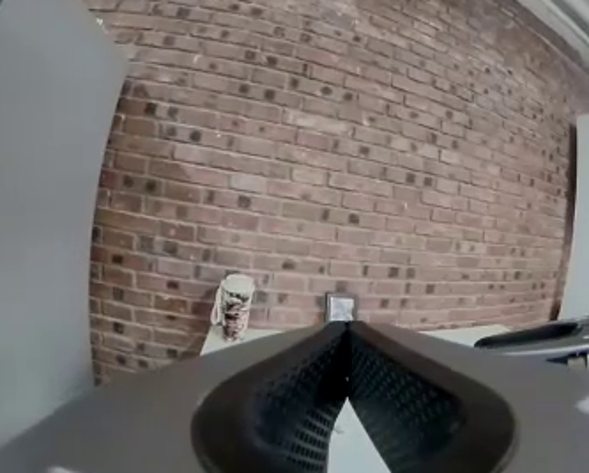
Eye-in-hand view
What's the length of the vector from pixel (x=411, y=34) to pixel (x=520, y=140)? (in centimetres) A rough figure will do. 71 cm
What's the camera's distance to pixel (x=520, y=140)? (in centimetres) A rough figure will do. 91 cm
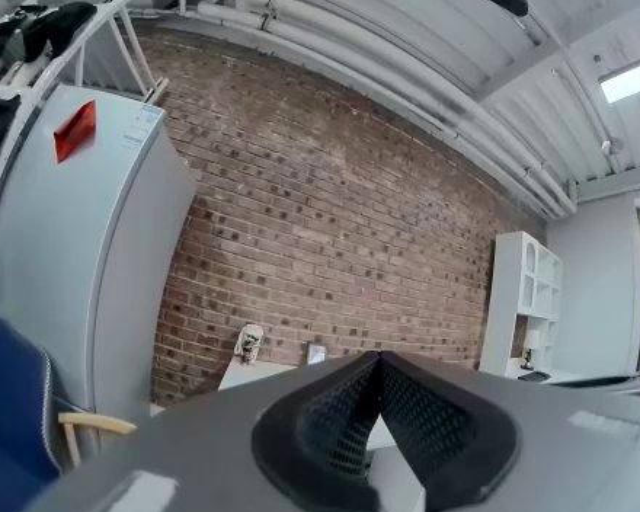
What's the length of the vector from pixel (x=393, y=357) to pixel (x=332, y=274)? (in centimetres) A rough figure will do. 107 cm
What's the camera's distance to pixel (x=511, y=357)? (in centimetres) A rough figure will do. 141 cm
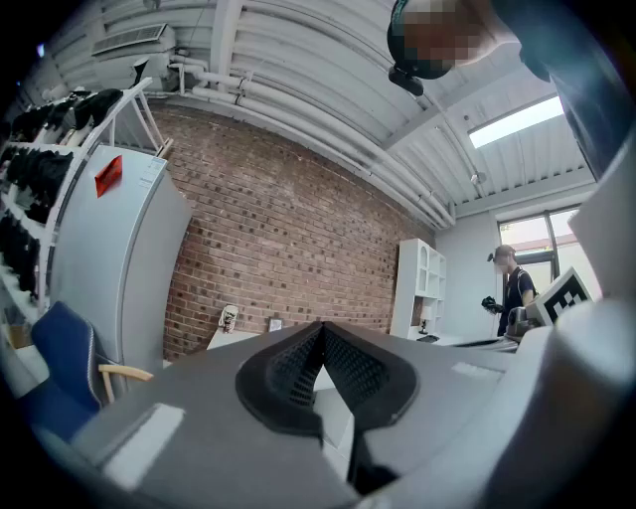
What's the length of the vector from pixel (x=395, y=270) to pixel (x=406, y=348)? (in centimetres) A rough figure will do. 189 cm
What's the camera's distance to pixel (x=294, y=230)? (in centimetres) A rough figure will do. 120 cm
